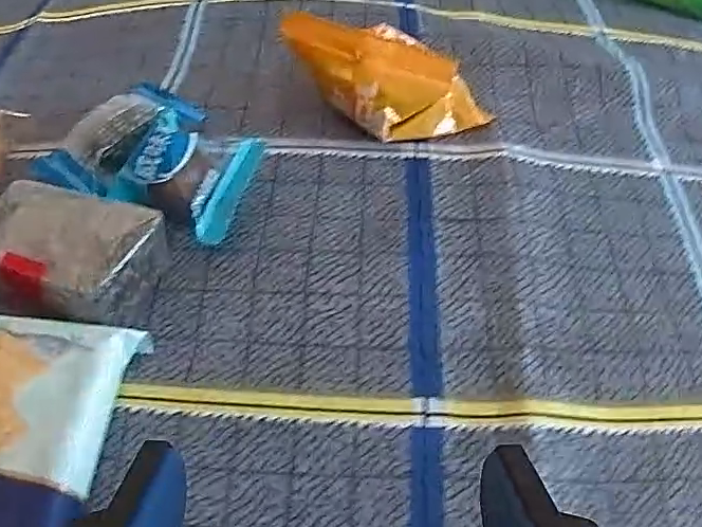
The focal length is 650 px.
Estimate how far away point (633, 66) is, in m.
0.28
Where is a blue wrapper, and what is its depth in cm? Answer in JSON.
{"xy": [158, 153], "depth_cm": 20.7}
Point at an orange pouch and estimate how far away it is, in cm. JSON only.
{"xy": [380, 79], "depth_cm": 22.5}
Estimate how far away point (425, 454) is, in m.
0.17
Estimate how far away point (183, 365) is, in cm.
18.8
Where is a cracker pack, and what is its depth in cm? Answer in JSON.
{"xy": [10, 450], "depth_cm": 15.5}
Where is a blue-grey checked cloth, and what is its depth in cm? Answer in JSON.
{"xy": [538, 249], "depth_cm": 21.1}
